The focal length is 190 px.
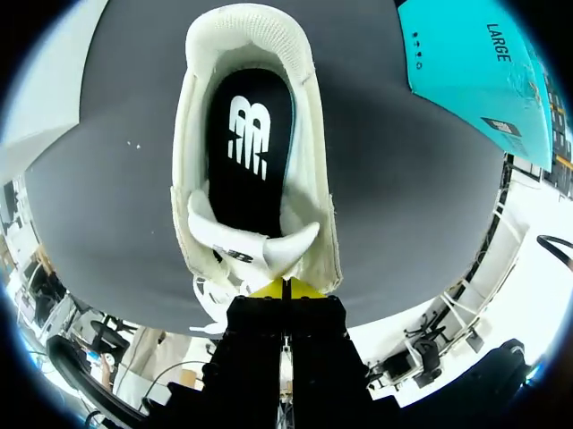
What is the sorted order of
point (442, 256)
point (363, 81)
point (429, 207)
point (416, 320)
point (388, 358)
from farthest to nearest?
point (388, 358), point (416, 320), point (442, 256), point (429, 207), point (363, 81)

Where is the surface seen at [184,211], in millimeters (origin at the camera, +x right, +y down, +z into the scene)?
(-55, 1, 91)

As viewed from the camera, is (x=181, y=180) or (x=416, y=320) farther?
(x=416, y=320)

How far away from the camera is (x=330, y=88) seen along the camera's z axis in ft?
0.476

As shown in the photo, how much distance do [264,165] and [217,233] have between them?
66 millimetres

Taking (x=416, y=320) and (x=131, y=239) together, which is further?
(x=416, y=320)

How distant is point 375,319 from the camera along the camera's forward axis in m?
0.317

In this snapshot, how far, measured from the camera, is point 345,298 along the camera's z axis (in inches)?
10.29

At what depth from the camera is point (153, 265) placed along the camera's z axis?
0.199 m

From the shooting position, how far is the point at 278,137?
0.404 feet

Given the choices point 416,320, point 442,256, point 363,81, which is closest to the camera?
point 363,81

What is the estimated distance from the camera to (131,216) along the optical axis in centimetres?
16.8

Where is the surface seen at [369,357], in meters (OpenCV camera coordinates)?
(1.489, 2.658, 2.417)

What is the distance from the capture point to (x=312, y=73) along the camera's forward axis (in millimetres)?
64

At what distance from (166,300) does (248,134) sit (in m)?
0.273

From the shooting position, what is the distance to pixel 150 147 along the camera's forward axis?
0.473 ft

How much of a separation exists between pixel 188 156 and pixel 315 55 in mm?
144

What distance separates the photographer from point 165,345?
78.3 centimetres

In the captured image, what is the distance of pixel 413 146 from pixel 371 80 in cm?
8.9

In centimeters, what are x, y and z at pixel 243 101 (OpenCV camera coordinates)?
(-2.9, -7.3, 11.0)

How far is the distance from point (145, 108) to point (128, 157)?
0.055 metres

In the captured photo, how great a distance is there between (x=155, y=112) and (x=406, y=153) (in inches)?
10.51

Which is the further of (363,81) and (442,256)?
(442,256)
